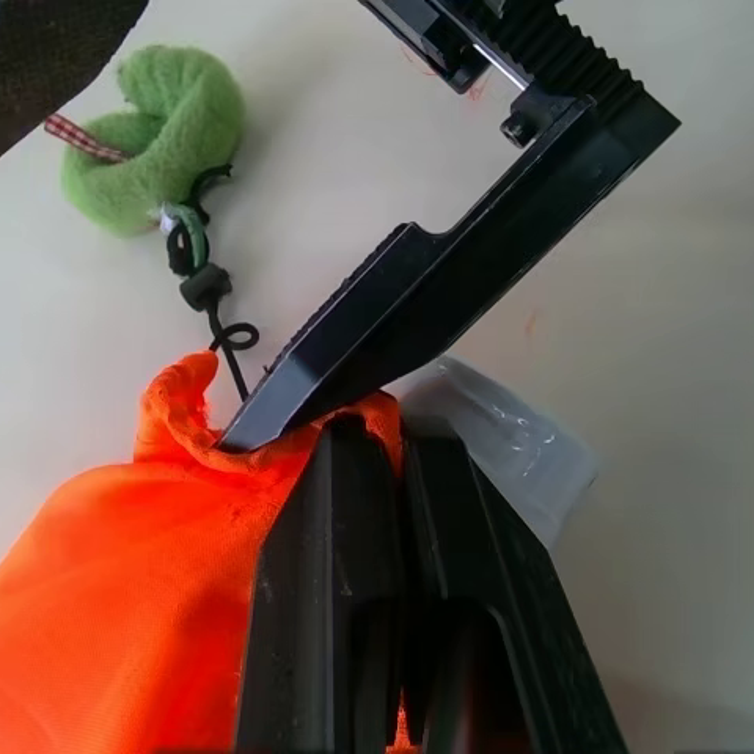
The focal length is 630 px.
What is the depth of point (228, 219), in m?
0.19
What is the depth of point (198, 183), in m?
0.20
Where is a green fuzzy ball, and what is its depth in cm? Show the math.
Position in the image: (184, 129)
Edge pixels: (101, 226), (212, 56)
Span in the image = sqrt((212 - 101)^2 + (226 - 56)^2) = 203 px
True span ≈ 6.6 cm
Distance = focal length * true span / span in the image = 630 * 6.6 / 203 = 20.5 cm
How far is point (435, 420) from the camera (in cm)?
9.2
